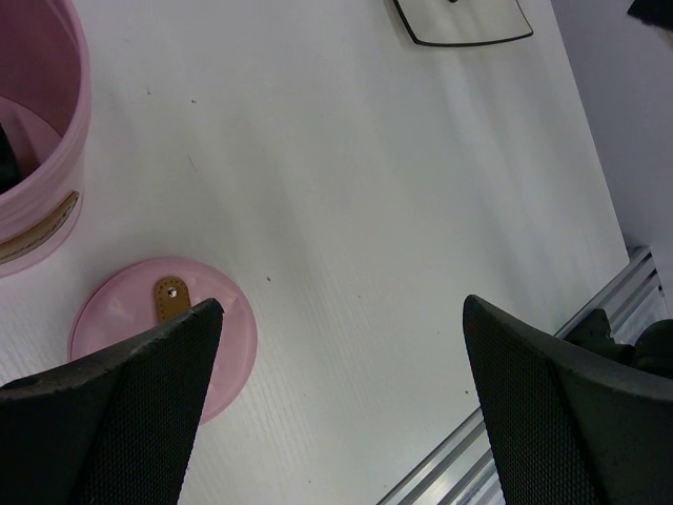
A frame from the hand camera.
<question>Depth reading at the point at (x=524, y=150)? [centimeters] Tell me briefly.</question>
<answer>50.7 cm, roughly.</answer>
<question>Compute the depth of the flat pink disc lid at (x=116, y=316) in camera coordinates. [centimeters] Tell me briefly.</question>
<answer>I'd estimate 23.2 cm.</answer>
<question>Depth estimate for the pink round tub at (x=46, y=179), please. [centimeters] Tell me briefly.</question>
<answer>11.8 cm or so.</answer>
<question>Need depth of the point at (x=41, y=170) from the camera. [centimeters] Tell me briefly.</question>
<answer>Looks like 11.0 cm.</answer>
<question>Give me the depth of the point at (x=531, y=399). [centimeters] Tell me briefly.</question>
<answer>I'd estimate 9.3 cm.</answer>
<question>At what distance from the camera does the point at (x=267, y=305) appear? [centimeters] Tell me briefly.</question>
<answer>Its depth is about 30.4 cm.</answer>
<question>How far is the point at (x=41, y=170) located from the pink round tub at (x=46, y=179)? [centimeters] Tell me briefly.</question>
<answer>About 0.9 cm, straight-line.</answer>
<question>Find out if the point at (x=34, y=267) is farther than 10 cm from the camera</question>
<answer>yes</answer>
